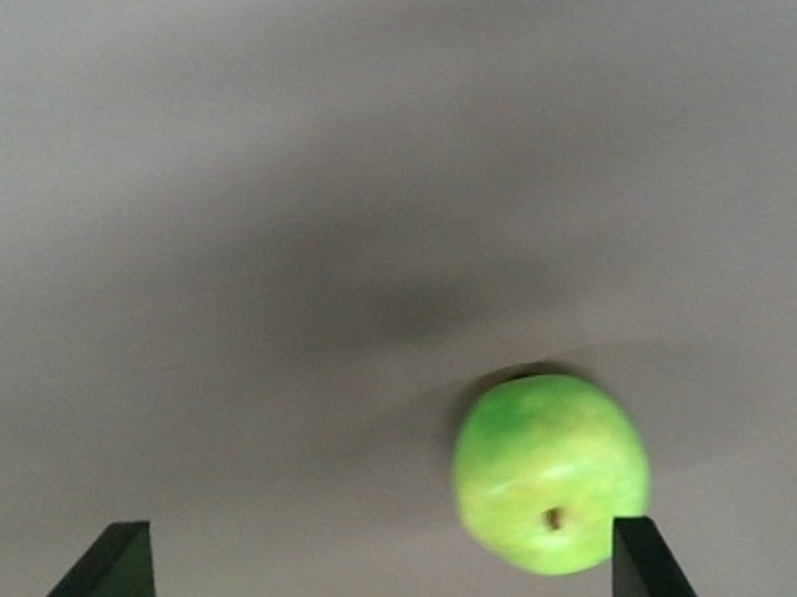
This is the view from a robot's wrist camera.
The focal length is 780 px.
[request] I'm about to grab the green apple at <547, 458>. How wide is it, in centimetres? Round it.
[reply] I'd say 8 cm.
